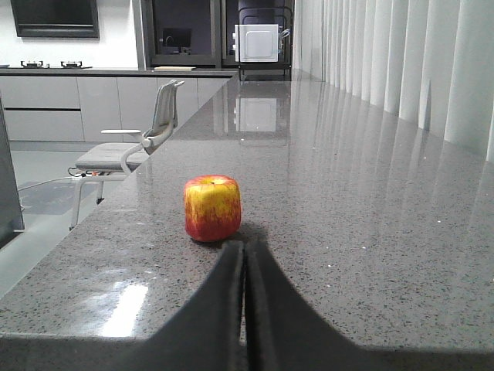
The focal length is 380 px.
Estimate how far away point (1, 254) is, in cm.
207.5
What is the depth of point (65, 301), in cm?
32.3
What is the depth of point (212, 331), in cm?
7.2
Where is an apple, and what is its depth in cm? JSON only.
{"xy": [211, 196], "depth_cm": 39.6}
